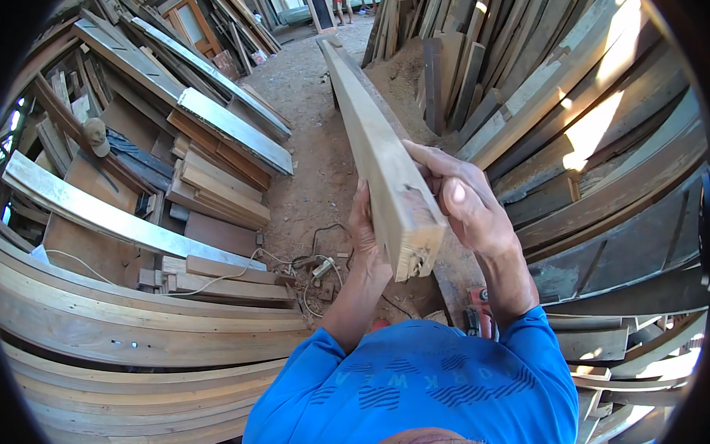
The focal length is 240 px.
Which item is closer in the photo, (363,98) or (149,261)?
(363,98)

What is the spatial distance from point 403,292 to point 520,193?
90.9 cm

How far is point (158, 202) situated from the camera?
4.044ft

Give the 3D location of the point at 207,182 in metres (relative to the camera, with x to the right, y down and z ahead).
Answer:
(-0.997, -0.275, 1.389)

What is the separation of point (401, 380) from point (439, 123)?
1668mm

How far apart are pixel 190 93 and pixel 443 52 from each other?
177.7 centimetres

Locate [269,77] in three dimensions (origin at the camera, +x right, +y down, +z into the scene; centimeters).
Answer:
(-133.9, -229.7, 314.1)

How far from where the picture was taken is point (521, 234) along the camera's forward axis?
3.185 ft

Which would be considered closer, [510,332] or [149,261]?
[510,332]

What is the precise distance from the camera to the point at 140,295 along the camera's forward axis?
0.669 m

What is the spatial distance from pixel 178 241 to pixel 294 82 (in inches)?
107.00

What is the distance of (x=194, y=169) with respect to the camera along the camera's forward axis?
4.411 feet

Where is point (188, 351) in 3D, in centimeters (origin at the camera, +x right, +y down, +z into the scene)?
(-60.4, 46.9, 62.2)

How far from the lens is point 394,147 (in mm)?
249

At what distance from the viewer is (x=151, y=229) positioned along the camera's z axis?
0.965 meters

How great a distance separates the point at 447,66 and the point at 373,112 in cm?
144.6

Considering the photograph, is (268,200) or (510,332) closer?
(510,332)

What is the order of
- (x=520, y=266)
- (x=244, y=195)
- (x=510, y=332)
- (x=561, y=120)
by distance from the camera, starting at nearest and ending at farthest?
(x=520, y=266) → (x=510, y=332) → (x=561, y=120) → (x=244, y=195)

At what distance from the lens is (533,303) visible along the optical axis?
0.914 feet

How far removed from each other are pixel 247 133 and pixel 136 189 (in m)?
0.959

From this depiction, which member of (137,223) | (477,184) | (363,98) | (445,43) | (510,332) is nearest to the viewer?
(477,184)

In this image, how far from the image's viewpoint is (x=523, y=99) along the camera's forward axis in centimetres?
79.9

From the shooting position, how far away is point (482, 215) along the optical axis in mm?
176
